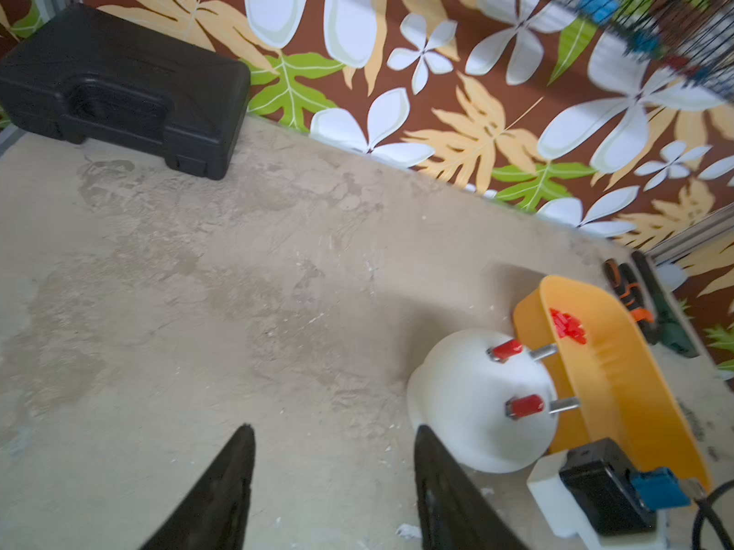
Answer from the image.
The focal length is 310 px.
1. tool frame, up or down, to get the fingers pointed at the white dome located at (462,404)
Down
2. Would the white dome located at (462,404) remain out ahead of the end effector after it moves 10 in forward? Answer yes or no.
No
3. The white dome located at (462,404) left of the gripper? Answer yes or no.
No
